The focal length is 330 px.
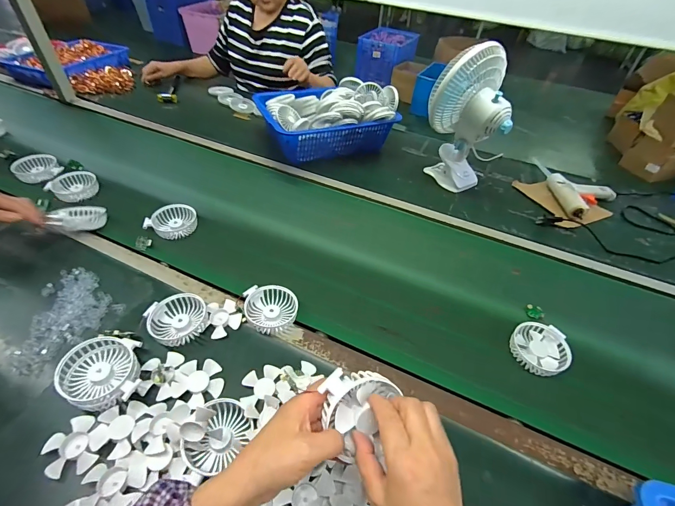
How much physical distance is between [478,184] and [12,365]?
3.548 feet

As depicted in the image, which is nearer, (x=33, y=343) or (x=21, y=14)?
(x=33, y=343)

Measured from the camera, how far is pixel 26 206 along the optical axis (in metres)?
0.631

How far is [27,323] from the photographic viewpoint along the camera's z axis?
0.560 m

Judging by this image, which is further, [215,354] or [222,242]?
[222,242]

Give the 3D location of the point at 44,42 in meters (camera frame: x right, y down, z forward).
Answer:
(-0.969, -0.696, 1.102)

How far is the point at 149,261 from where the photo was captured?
2.221ft

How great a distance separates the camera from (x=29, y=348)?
1.719 ft

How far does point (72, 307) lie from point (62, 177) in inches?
17.40

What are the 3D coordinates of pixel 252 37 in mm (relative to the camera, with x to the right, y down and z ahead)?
(-341, -865, 1336)

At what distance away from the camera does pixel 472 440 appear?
0.460 meters

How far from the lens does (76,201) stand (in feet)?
2.671

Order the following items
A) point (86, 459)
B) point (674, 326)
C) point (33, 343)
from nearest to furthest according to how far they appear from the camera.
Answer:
point (86, 459) < point (33, 343) < point (674, 326)

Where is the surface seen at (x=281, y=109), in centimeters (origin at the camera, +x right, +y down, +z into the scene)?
(-15.5, -39.8, 92.8)

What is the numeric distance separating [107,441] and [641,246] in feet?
3.789

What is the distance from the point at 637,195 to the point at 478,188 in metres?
0.506

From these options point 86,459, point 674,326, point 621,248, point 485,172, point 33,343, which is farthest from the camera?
point 485,172

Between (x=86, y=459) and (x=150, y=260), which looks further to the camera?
(x=150, y=260)

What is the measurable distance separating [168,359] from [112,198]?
549 mm

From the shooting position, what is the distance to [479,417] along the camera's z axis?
1.631 feet

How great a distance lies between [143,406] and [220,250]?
374mm

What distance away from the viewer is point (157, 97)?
128.1 centimetres

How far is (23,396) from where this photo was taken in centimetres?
48.4
